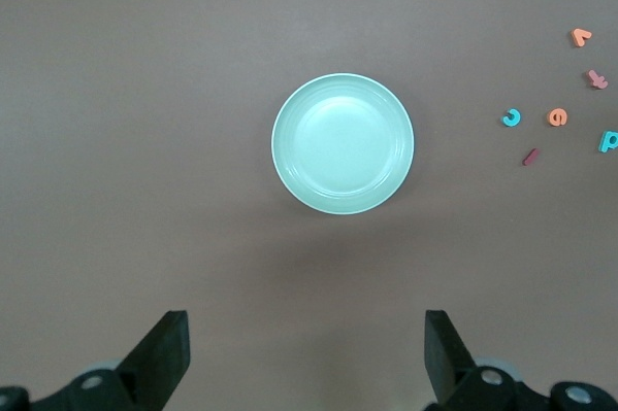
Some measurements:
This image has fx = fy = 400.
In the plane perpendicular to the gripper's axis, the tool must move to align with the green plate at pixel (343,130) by 2 cm to the right and 8 cm up.
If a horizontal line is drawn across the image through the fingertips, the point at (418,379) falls below it.
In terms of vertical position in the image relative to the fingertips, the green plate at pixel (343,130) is further up.
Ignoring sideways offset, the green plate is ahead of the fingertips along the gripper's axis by 42 cm.
